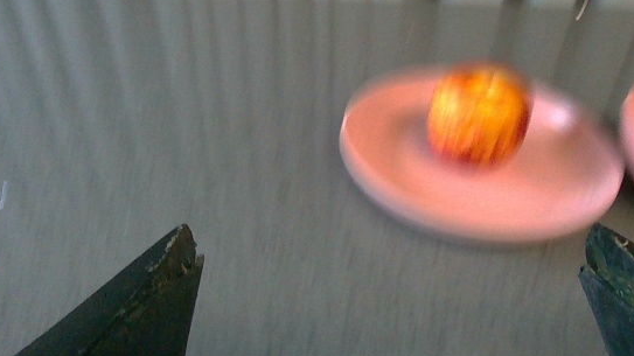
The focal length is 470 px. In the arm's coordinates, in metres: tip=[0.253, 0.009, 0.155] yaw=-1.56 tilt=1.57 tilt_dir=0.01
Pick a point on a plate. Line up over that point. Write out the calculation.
Plate: at (562, 179)
Going straight down, the gripper lands: below the picture
Offset right in the picture: about 0.154 m
Offset up in the picture: about 0.189 m
Picture right, in the arm's axes = (cos(yaw), sin(yaw)) = (cos(-1.56), sin(-1.56)) = (0.011, -1.000)
Picture up, in the arm's axes = (-sin(yaw), cos(yaw)) = (1.000, 0.011)
Move = offset right * picture right + offset up * picture up = 0.154 * (0.011, -1.000) + 0.189 * (1.000, 0.011) = (0.191, -0.152) m
Target = tip + move = (0.253, 0.009) + (0.191, -0.152) = (0.444, -0.143) m
Distance to move = sqrt(0.191^2 + (-0.152)^2) = 0.244 m
Already lined up (within 0.02 m)? 0.244 >= 0.02, so no
